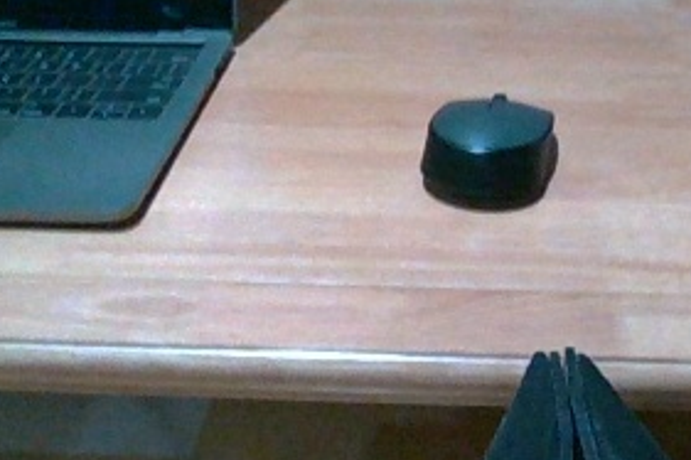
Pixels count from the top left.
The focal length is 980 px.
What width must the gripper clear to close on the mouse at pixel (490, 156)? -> Around 6.2 centimetres
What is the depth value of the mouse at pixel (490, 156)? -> Around 43.7 centimetres
